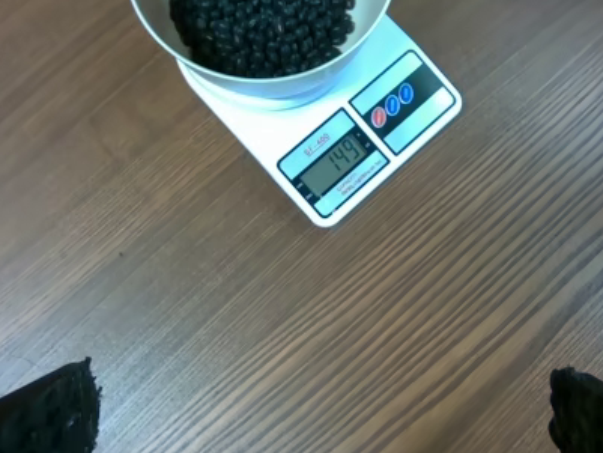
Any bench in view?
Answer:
yes
